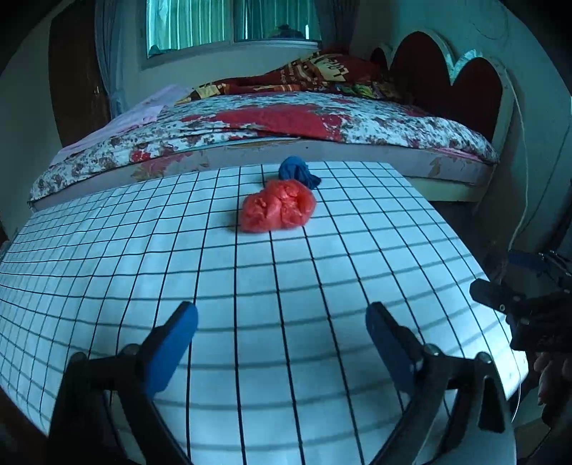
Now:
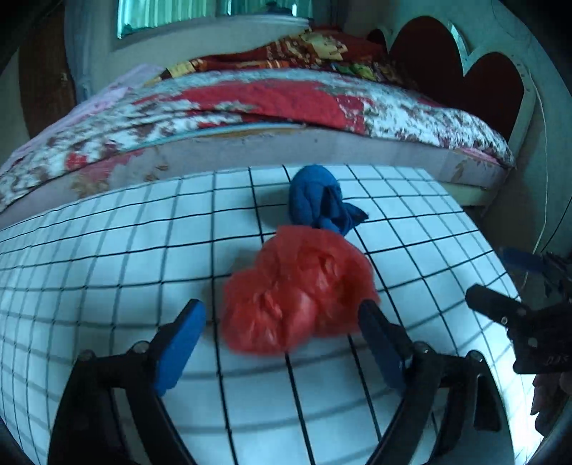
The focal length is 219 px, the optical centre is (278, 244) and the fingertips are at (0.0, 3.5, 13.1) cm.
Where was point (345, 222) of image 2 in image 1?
[307, 183]
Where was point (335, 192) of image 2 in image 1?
[301, 168]
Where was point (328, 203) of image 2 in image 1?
[298, 173]
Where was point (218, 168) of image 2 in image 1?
[242, 164]
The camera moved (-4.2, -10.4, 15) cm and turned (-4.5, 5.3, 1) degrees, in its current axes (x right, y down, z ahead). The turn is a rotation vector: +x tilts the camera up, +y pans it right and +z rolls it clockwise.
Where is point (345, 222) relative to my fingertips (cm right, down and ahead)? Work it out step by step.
Match in image 1: (307, 183)
Lens distortion: small
Without the rotation = (307, 183) rotated by (4.5, -5.3, -1) degrees = (286, 164)
Parallax in x = 286 - 345 = -59 px
Pixels from centre = 286 - 278 = 8 px
Depth = (focal length · move right - pixels from centre · move ahead) / parallax = (219 · (-4.2) - 8 · 15) / (-59) = (-919.8 - 120) / (-59) = -1039.8 / (-59) = 17.6 cm
Right of the camera ≈ 5.6 cm
Down from the camera ≈ -1.8 cm
From the fingertips = (right, down, depth) - fingertips = (5.6, -1.8, 17.6) - (0.0, 3.5, 13.1) = (5.6, -5.3, 4.5) cm
Between the fingers? no
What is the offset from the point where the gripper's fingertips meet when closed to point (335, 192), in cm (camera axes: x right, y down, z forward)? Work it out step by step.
Match in image 1: (301, 168)
Lens distortion: small
Without the rotation = (301, 168) rotated by (4.5, -5.3, -1) degrees = (280, 148)
Parallax in x = 280 - 335 = -55 px
Pixels from centre = 280 - 278 = 2 px
Depth = (focal length · move right - pixels from centre · move ahead) / parallax = (219 · (-4.2) - 2 · 15) / (-55) = (-919.8 - 30) / (-55) = -949.8 / (-55) = 17.3 cm
Right of the camera ≈ 4.7 cm
Down from the camera ≈ -4.3 cm
From the fingertips = (right, down, depth) - fingertips = (4.7, -4.3, 17.3) - (0.0, 3.5, 13.1) = (4.7, -7.8, 4.2) cm
Between the fingers? no
